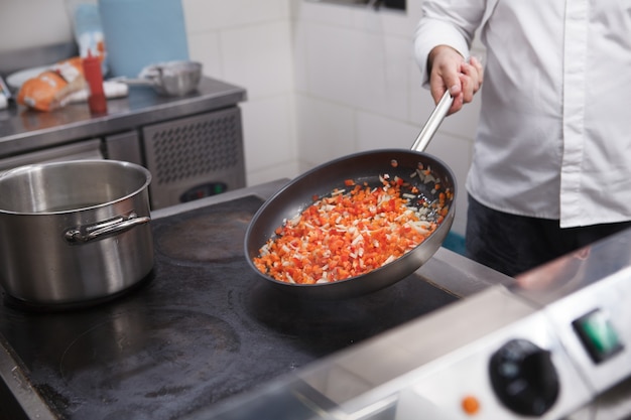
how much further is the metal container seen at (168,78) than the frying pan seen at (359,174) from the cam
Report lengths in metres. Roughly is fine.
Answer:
0.8 metres
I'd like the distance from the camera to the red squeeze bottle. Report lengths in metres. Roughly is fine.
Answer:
2.6 metres
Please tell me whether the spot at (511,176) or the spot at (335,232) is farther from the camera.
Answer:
the spot at (511,176)
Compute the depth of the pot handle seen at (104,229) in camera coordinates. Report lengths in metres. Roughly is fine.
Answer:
1.7 metres
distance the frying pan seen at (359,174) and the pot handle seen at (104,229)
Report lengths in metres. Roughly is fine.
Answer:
0.4 metres
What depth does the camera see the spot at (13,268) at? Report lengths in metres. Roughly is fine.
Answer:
1.7 metres
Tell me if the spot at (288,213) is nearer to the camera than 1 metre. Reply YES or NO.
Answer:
NO
